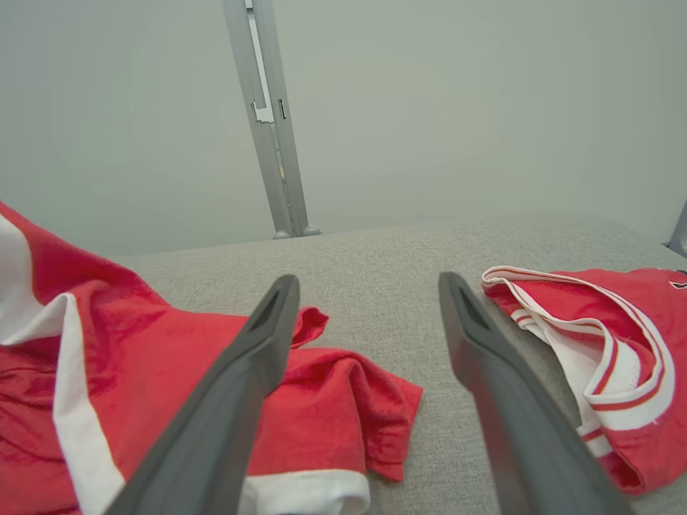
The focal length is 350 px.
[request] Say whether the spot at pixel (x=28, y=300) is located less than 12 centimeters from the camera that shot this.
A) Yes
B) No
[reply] B) No
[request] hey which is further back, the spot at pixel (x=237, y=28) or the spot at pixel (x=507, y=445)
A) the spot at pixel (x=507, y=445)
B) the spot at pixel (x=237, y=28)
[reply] B) the spot at pixel (x=237, y=28)
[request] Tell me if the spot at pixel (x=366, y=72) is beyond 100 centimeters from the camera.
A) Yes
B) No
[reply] B) No
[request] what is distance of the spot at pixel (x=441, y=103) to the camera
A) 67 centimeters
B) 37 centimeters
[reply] A) 67 centimeters
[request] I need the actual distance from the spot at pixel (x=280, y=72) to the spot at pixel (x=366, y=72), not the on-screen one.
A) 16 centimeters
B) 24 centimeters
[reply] A) 16 centimeters
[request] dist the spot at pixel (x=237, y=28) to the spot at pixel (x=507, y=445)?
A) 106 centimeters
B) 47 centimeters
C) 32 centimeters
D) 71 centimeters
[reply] D) 71 centimeters
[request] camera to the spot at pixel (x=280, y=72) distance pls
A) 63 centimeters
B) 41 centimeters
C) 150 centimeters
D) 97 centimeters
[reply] A) 63 centimeters
